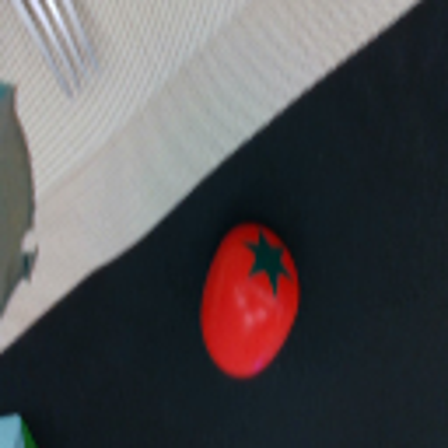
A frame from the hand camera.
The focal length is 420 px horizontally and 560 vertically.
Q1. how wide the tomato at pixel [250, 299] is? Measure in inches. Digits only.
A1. 1.9

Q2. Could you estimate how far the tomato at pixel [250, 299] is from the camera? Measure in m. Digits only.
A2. 0.203

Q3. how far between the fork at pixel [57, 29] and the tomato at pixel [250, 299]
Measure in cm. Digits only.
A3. 12.0

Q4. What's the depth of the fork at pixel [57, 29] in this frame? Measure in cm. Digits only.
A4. 17.0

